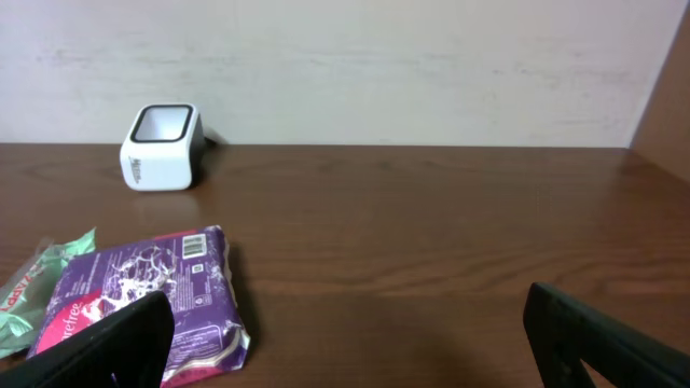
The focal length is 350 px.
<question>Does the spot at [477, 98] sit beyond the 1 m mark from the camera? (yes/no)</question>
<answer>no</answer>
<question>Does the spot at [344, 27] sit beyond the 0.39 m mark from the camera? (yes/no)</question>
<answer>yes</answer>
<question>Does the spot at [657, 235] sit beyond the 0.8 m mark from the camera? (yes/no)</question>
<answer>no</answer>
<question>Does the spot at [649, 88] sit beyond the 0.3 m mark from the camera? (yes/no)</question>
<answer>yes</answer>
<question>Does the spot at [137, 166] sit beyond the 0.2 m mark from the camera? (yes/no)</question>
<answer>yes</answer>
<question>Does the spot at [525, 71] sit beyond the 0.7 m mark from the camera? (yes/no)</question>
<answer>no</answer>
